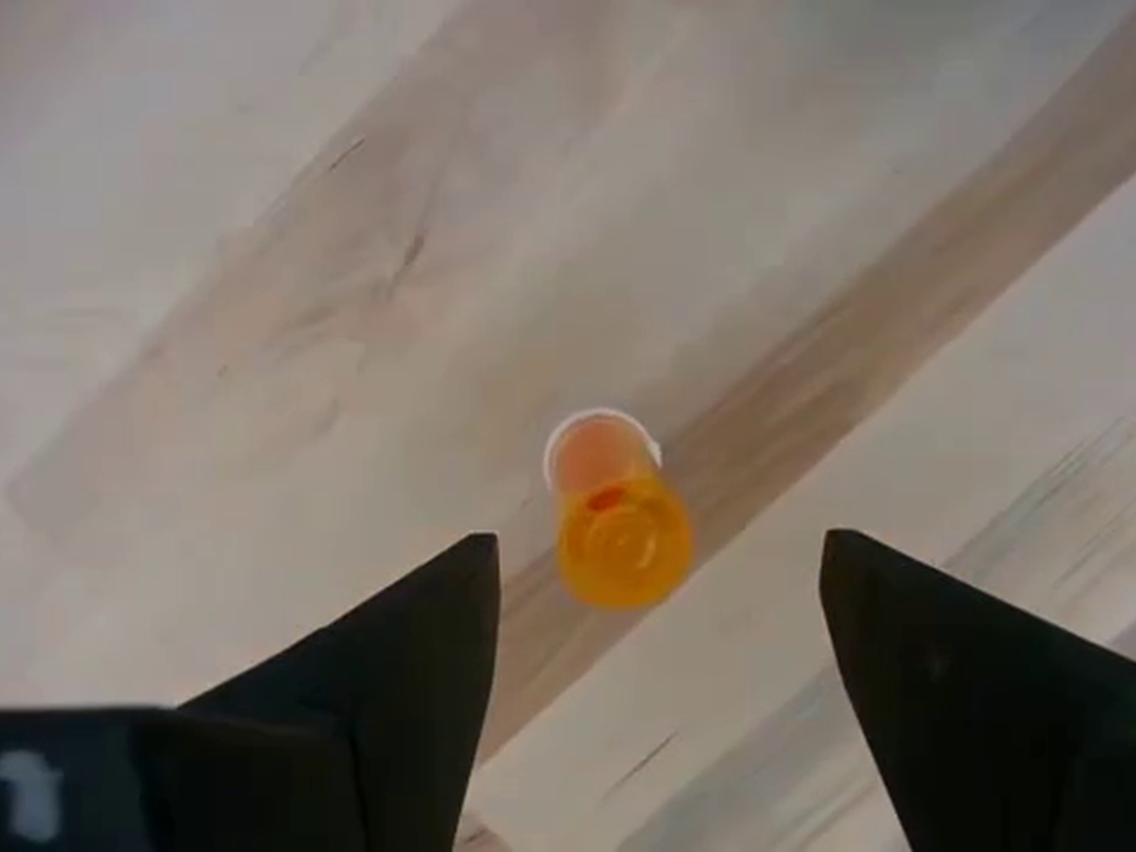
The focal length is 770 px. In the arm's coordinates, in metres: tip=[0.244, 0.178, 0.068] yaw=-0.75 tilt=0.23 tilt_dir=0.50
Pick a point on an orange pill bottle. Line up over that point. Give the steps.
Orange pill bottle: pixel (618, 526)
Going straight down, the gripper lands at: (653, 537)
Gap right in the picture ≈ -0.006 m
Gap up in the picture ≈ 0.002 m
Picture right, in the arm's axes = (cos(yaw), sin(yaw)) = (cos(-0.75), sin(-0.75)) = (0.732, -0.682)
Picture up, in the arm's axes = (-sin(yaw), cos(yaw)) = (0.682, 0.732)
Move = gap right × picture right + gap up × picture up = -0.006 × (0.732, -0.682) + 0.002 × (0.682, 0.732) = (-0.003, 0.006) m
Goal = tip + move = (0.244, 0.178) + (-0.003, 0.006) = (0.241, 0.184) m
Length of the move = √((-0.003)² + 0.006²) = 0.007 m
Lined up before moving (within 0.02 m)? 0.007 < 0.02, so yes
